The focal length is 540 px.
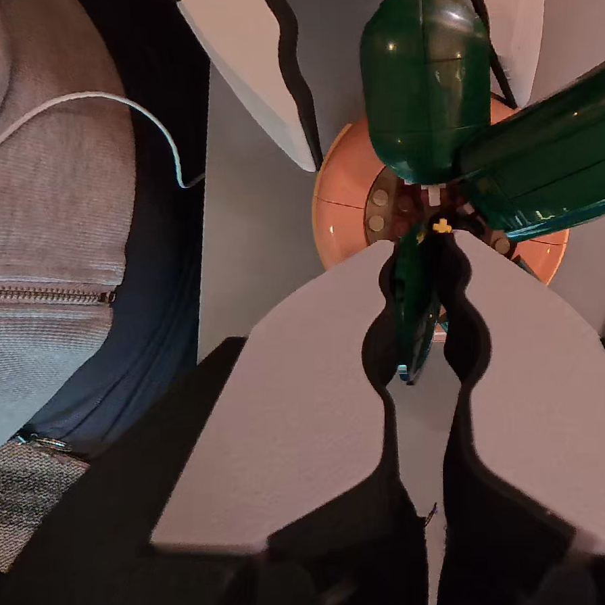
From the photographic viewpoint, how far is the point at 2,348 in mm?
292

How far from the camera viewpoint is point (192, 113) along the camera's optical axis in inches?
13.90

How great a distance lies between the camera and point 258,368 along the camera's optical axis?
92mm

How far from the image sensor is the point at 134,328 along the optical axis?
354 millimetres

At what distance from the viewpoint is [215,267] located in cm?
26.1

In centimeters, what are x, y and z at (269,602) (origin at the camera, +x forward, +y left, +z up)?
(6.0, 0.3, -3.1)

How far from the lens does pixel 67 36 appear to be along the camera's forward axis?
303 mm

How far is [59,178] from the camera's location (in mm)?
287

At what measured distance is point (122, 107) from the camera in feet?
1.030

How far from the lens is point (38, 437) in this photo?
1.338ft
